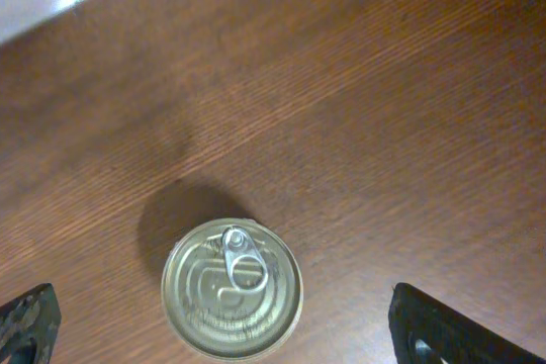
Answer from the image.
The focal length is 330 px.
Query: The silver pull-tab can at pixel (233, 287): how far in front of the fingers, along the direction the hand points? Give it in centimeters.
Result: 7.5
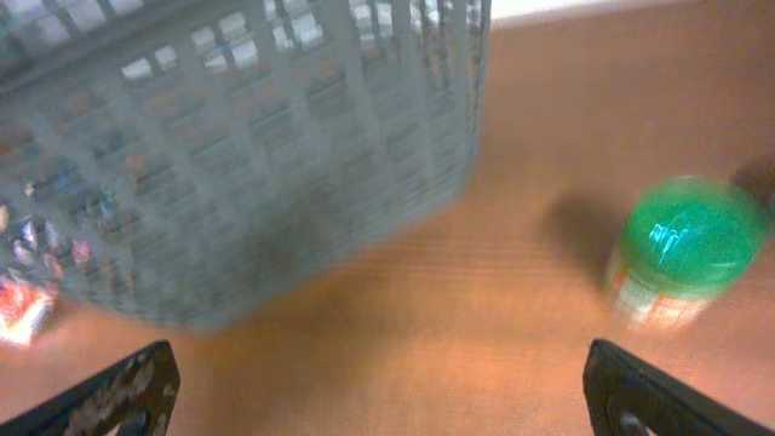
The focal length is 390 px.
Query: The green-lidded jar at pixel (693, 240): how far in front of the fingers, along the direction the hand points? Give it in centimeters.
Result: 13.6
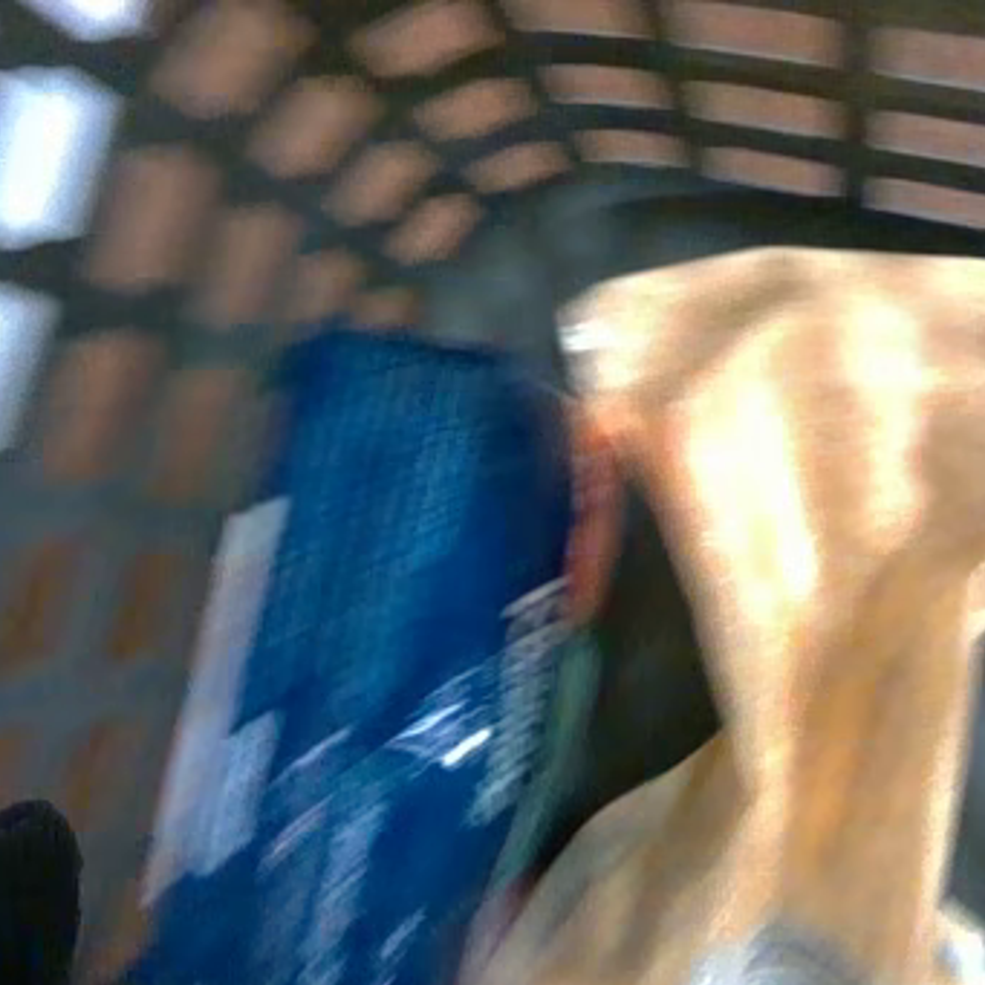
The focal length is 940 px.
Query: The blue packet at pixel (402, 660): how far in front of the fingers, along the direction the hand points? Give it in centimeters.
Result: 6.9
